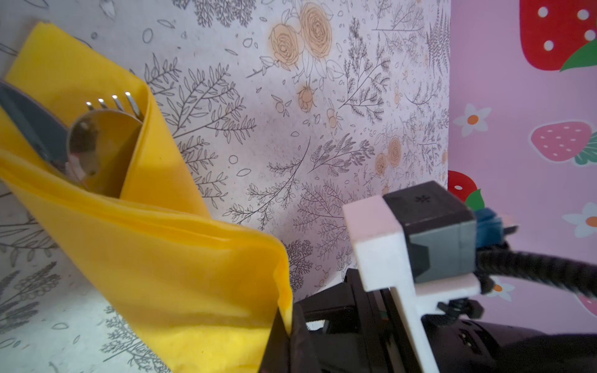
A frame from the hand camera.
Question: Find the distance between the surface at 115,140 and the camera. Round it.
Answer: Roughly 10 centimeters.

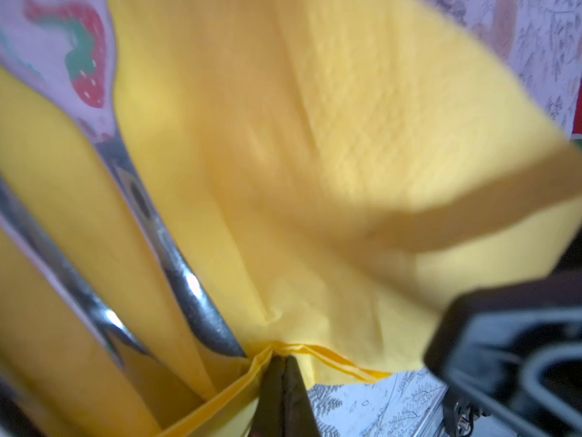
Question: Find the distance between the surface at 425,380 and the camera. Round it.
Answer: Roughly 19 centimeters.

